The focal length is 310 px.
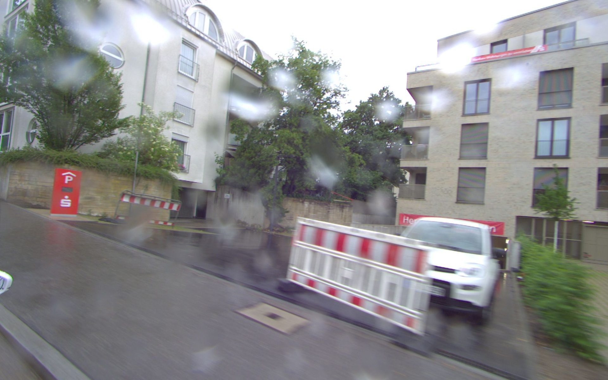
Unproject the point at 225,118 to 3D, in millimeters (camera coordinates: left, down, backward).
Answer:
(5868, -5636, -22921)

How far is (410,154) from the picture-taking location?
23022 mm

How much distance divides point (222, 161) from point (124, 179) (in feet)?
30.1

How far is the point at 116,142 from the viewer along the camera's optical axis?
54.6 feet

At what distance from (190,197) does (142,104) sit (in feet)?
25.1

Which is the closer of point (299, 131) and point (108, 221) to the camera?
point (108, 221)

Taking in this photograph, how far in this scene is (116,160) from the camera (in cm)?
1402

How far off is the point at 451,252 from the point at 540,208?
1579 centimetres

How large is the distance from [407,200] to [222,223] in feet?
43.8

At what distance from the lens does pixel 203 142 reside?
66.2ft

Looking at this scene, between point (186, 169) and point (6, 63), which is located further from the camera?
point (186, 169)

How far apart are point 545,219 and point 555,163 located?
3618 millimetres

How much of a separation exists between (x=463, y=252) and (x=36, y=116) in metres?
16.1

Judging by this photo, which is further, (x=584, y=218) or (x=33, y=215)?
(x=584, y=218)

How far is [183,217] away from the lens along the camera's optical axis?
2291 centimetres

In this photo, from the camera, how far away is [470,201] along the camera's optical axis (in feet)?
68.5

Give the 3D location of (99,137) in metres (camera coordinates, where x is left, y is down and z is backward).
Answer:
(9.10, -2.60, -13.85)

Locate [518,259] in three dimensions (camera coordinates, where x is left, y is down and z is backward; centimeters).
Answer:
(-821, 225, -1201)

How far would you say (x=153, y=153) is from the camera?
14.0 metres

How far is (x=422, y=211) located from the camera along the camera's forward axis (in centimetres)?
2227

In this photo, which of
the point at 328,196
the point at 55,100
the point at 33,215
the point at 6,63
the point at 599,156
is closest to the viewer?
the point at 33,215

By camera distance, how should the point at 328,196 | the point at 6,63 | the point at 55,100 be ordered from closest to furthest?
the point at 6,63 < the point at 55,100 < the point at 328,196

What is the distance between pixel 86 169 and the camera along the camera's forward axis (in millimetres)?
11404
